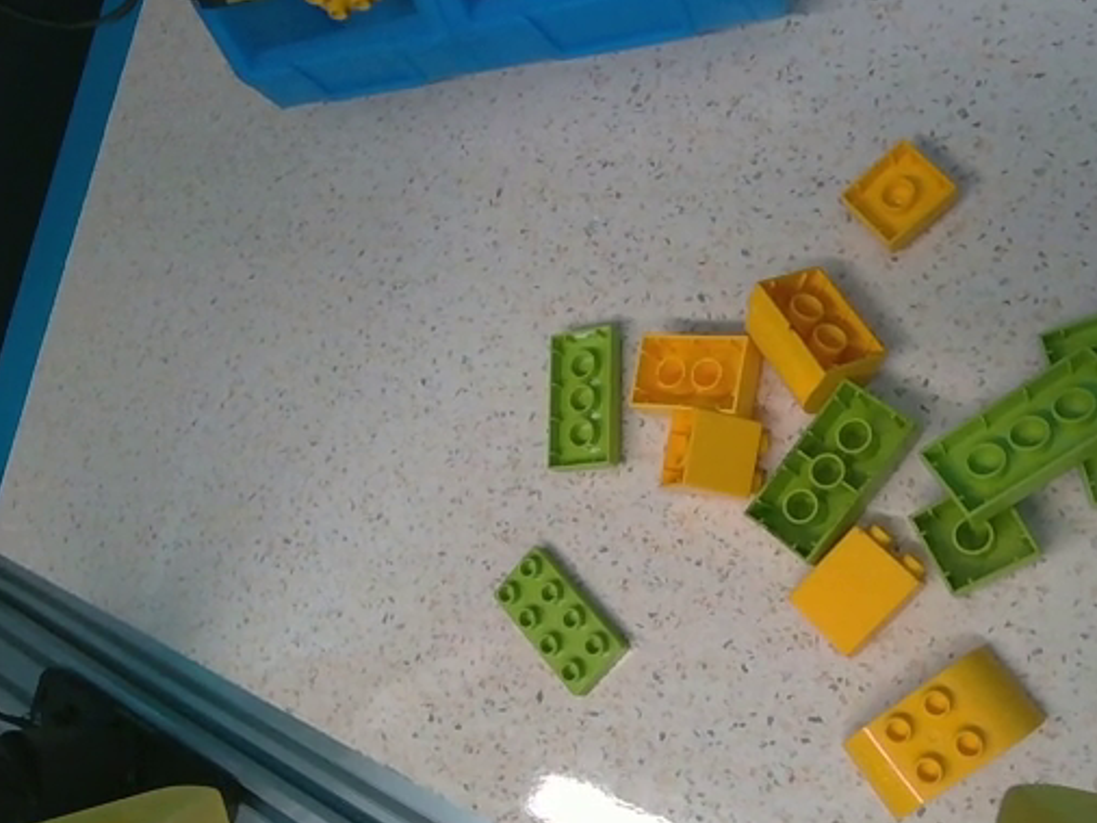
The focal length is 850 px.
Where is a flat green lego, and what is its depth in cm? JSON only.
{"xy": [564, 622], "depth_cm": 37.0}
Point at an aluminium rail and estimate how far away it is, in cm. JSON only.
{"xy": [337, 787], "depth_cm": 43.7}
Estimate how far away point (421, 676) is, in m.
0.417
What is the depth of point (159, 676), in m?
0.515
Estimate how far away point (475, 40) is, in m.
0.399
